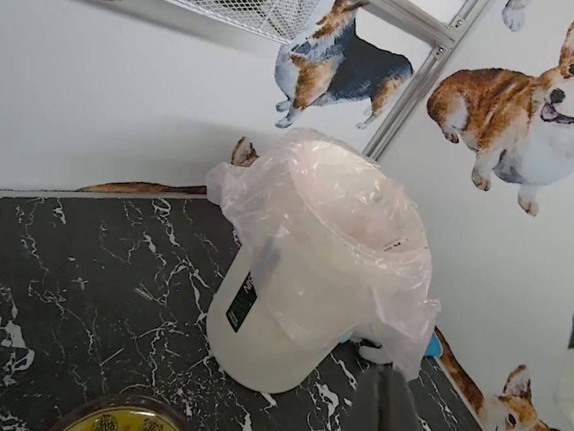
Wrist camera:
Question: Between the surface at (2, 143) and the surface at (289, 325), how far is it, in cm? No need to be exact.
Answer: 42 cm

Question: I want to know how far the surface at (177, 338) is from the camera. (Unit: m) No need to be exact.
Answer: 0.58 m

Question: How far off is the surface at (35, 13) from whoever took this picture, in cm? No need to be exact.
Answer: 52 cm

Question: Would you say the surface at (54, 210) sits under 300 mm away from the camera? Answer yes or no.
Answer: no

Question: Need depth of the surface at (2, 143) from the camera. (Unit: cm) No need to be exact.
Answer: 61 cm

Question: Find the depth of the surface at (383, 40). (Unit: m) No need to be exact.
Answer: 0.75 m

